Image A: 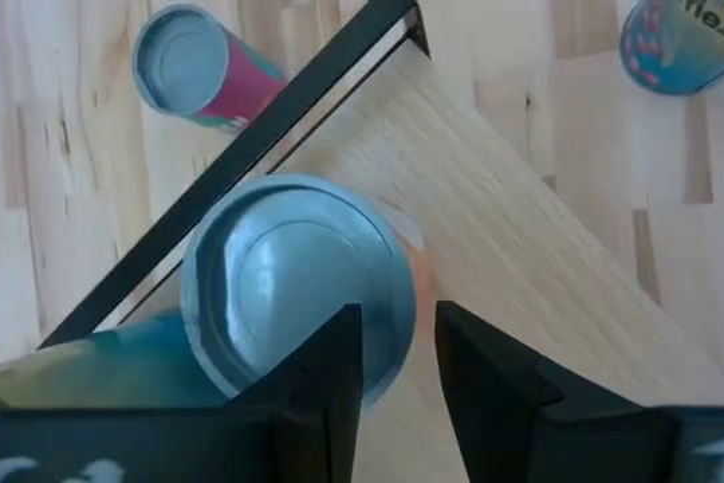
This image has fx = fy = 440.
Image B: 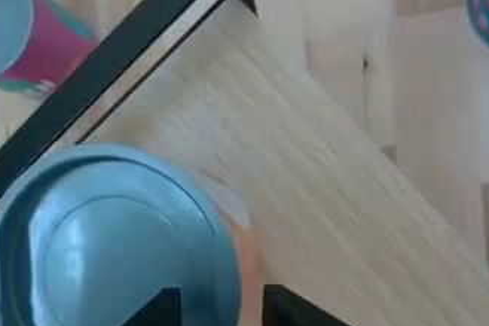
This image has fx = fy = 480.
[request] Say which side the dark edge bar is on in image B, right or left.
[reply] left
